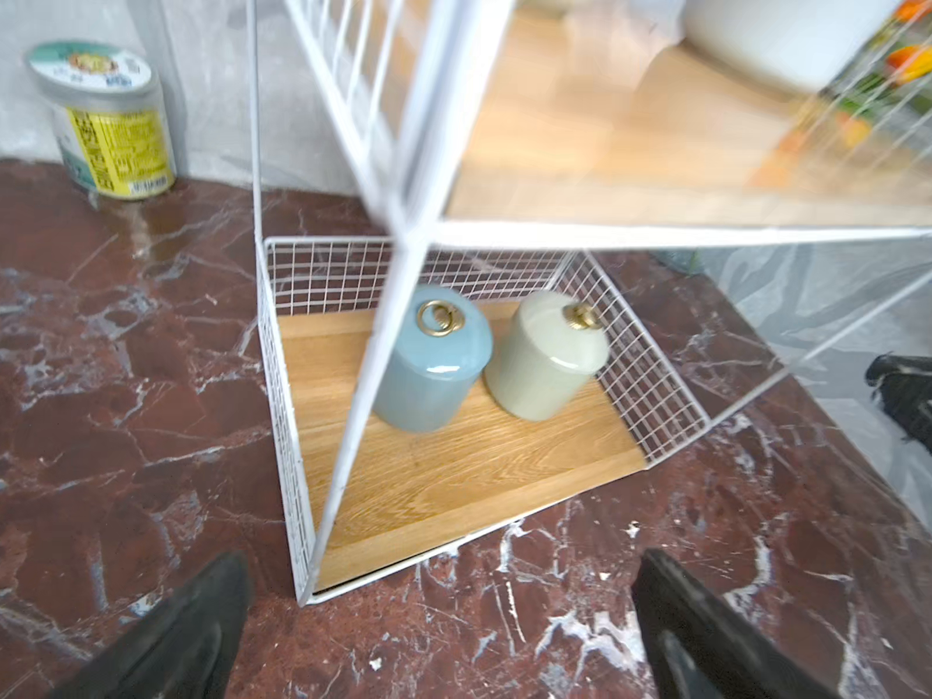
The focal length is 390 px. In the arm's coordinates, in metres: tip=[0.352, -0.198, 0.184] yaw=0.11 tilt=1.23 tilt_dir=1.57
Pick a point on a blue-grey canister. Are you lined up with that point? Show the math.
Blue-grey canister: pixel (441, 353)
Spot straight below the gripper: (346, 660)
Offset right in the image ~ 0.024 m
Offset up in the image ~ 0.132 m
Image right, in the arm's axes = (cos(yaw), sin(yaw)) = (cos(0.11), sin(0.11)) = (0.994, 0.110)
Image up, in the arm's axes = (-sin(yaw), cos(yaw)) = (-0.110, 0.994)
Move = offset right * image right + offset up * image up = 0.024 * (0.994, 0.110) + 0.132 * (-0.110, 0.994) = (0.009, 0.134) m
New position = tip + move = (0.352, -0.198) + (0.009, 0.134) = (0.361, -0.064) m
Length of the move = sqrt(0.009**2 + 0.134**2) = 0.134 m
Lined up (within 0.02 m)? 0.134 >= 0.02, so no
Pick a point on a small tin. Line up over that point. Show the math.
Small tin: pixel (550, 353)
Spot straight below the gripper: (346, 660)
Offset right in the image ~ 0.106 m
Offset up in the image ~ 0.157 m
Image right, in the arm's axes = (cos(yaw), sin(yaw)) = (cos(0.11), sin(0.11)) = (0.994, 0.110)
Image up, in the arm's axes = (-sin(yaw), cos(yaw)) = (-0.110, 0.994)
Move = offset right * image right + offset up * image up = 0.106 * (0.994, 0.110) + 0.157 * (-0.110, 0.994) = (0.088, 0.168) m
New position = tip + move = (0.352, -0.198) + (0.088, 0.168) = (0.440, -0.030) m
Length of the move = sqrt(0.088**2 + 0.168**2) = 0.190 m
Lined up before the move (within 0.02 m)? 0.190 >= 0.02, so no
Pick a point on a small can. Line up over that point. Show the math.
Small can: pixel (100, 85)
Spot straight below the gripper: (346, 660)
Offset right in the image ~ -0.248 m
Offset up in the image ~ 0.309 m
Image right, in the arm's axes = (cos(yaw), sin(yaw)) = (cos(0.11), sin(0.11)) = (0.994, 0.110)
Image up, in the arm's axes = (-sin(yaw), cos(yaw)) = (-0.110, 0.994)
Move = offset right * image right + offset up * image up = -0.248 * (0.994, 0.110) + 0.309 * (-0.110, 0.994) = (-0.281, 0.280) m
New position = tip + move = (0.352, -0.198) + (-0.281, 0.280) = (0.071, 0.082) m
Length of the move = sqrt((-0.281)**2 + 0.280**2) = 0.397 m
Lined up before the move (within 0.02 m)? 0.397 >= 0.02, so no
